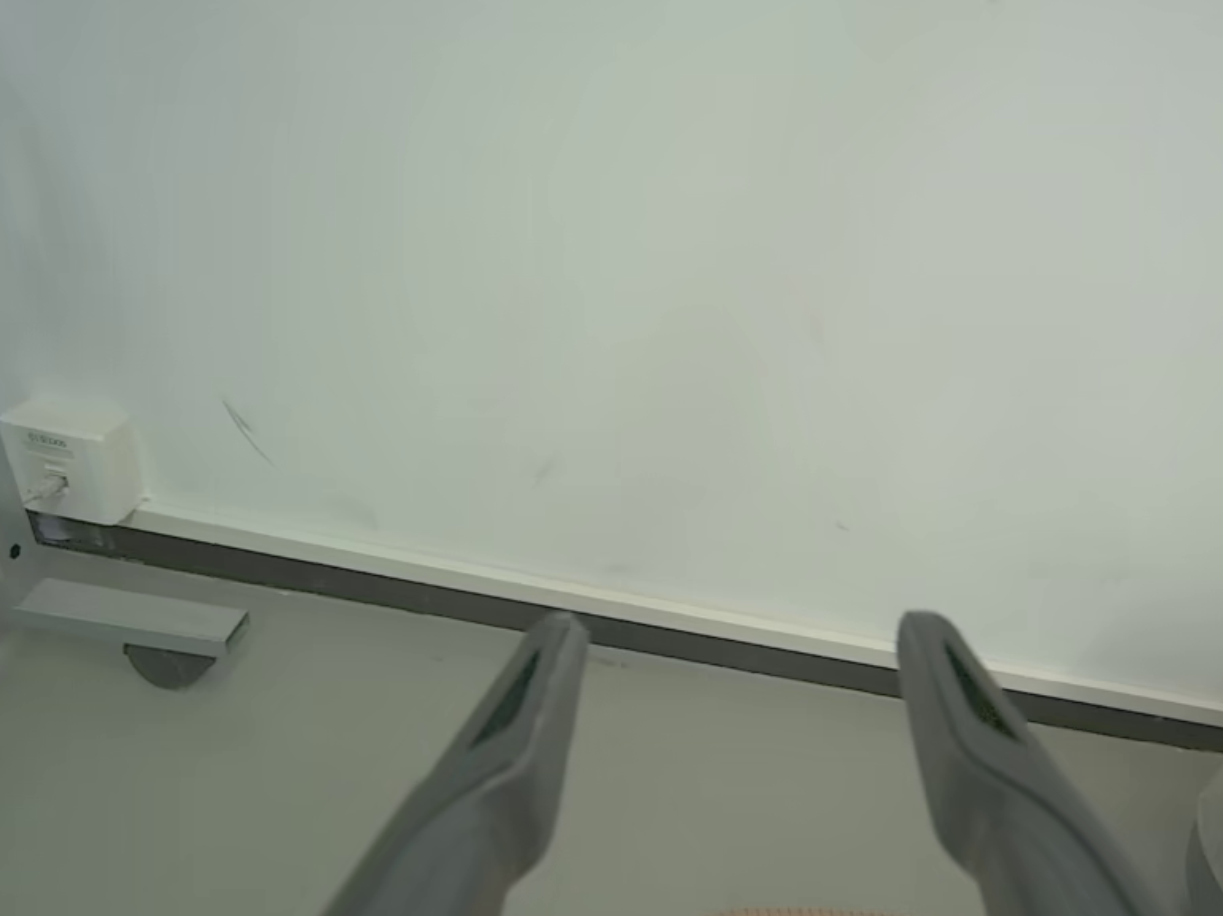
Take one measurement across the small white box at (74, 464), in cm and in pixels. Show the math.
Physical size ~ 10.8 cm
Endpoints: (60, 401), (88, 521)
Size in pixels = sqrt((88 - 60)**2 + (521 - 401)**2) = 123 px
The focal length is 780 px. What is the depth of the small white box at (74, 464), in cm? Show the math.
Distance = focal length * physical size / size in pixels = 780 * 10.8 / 123 = 68.5 cm
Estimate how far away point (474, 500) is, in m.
0.733
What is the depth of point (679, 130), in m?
0.554
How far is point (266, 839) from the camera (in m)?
0.577
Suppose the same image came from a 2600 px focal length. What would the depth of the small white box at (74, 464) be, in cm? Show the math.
Distance = focal length * physical size / size in pixels = 2600 * 10.8 / 123 = 228.3 cm
